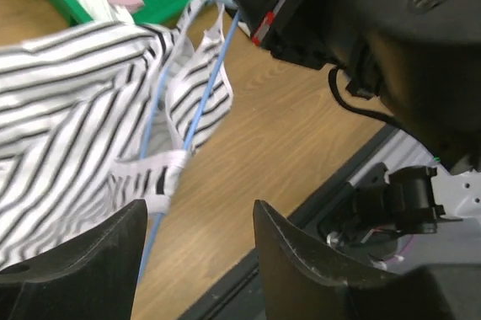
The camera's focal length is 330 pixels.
**Compared with panning left, does panning the camera right carry more or less chance of the cloth @ 45,114 blocking the middle of the view?**
less

**Sharing only one half of the picture, left or right, which half would mostly leave out the cloth @ 45,114?**
right

